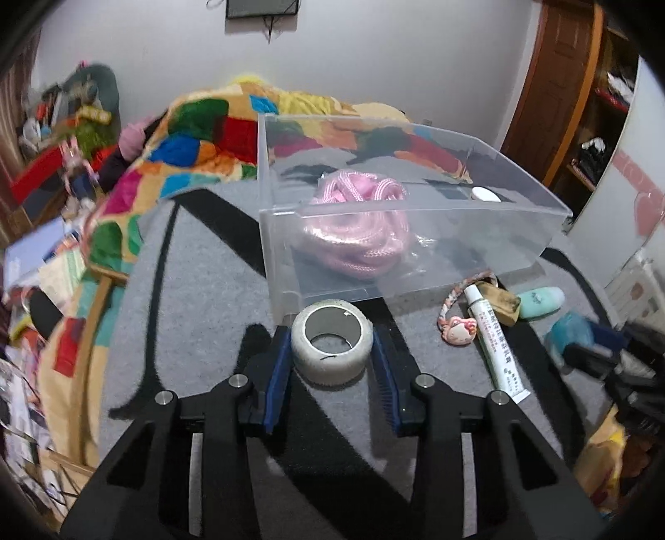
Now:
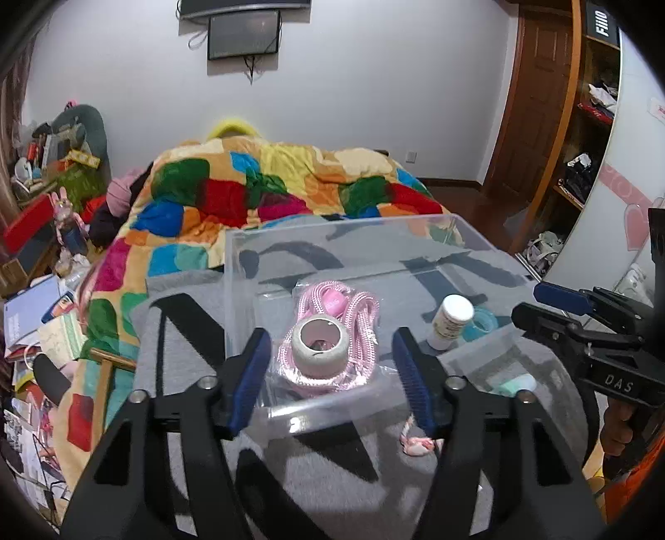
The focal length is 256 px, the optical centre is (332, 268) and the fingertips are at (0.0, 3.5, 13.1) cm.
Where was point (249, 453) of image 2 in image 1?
[259, 328]
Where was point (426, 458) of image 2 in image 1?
[468, 350]
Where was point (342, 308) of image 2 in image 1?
[370, 192]
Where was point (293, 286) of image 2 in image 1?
[318, 178]
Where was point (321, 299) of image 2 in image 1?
[350, 180]
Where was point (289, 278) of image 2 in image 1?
[313, 177]
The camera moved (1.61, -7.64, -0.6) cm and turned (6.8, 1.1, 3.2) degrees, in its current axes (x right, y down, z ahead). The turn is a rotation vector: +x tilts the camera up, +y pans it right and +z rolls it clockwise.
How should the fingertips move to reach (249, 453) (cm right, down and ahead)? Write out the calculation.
Same point in image 1: (259, 328)
Lens distortion: too large to triangulate
Depth ≈ 13.7 cm
Right of the camera ≈ -5.8 cm
Down from the camera ≈ 12.9 cm
Offset = (right, down, depth) - fingertips = (-5.8, 12.9, 13.7) - (0.0, 3.5, 13.1) = (-5.8, 9.4, 0.6) cm
Would closing now pinch that exact spot? no
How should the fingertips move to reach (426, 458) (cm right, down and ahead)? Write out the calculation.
Same point in image 1: (468, 350)
Lens distortion: too large to triangulate
Depth ≈ 13.8 cm
Right of the camera ≈ 6.9 cm
Down from the camera ≈ 13.8 cm
Offset = (right, down, depth) - fingertips = (6.9, 13.8, 13.8) - (0.0, 3.5, 13.1) = (6.9, 10.3, 0.7) cm
Would closing now pinch that exact spot? no
